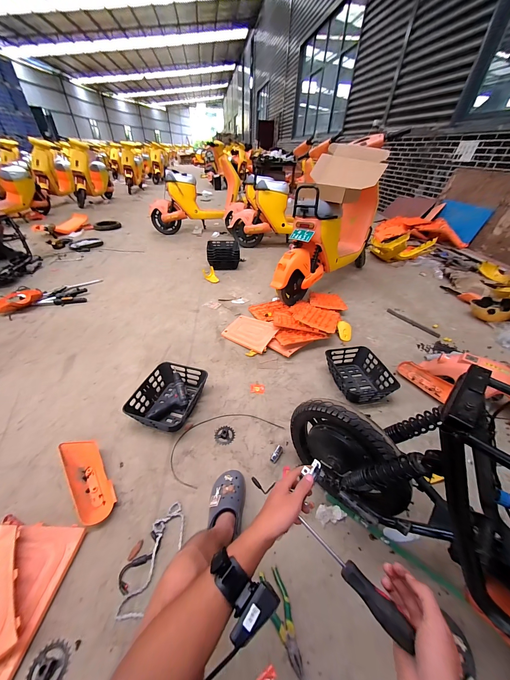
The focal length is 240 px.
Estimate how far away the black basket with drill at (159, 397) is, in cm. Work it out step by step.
Opposite edges: (182, 365), (147, 426)
Actual size ≈ 32.6 cm
Apparent size = √((182 − 147)² + (426 − 365)²) = 70 px
Distance = focal length × actual size ÷ apparent size = 240 × 32.6 ÷ 70 = 111.8 cm
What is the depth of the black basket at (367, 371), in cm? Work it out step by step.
Opposite edges: (336, 348), (377, 402)
Actual size ≈ 35.7 cm
Apparent size = √((377 − 336)² + (402 − 348)²) = 68 px
Distance = focal length × actual size ÷ apparent size = 240 × 35.7 ÷ 68 = 126.0 cm
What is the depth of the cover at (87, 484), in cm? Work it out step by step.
Opposite edges: (72, 441), (98, 524)
Actual size ≈ 31.1 cm
Apparent size = √((98 − 72)² + (524 − 441)²) = 87 px
Distance = focal length × actual size ÷ apparent size = 240 × 31.1 ÷ 87 = 85.8 cm
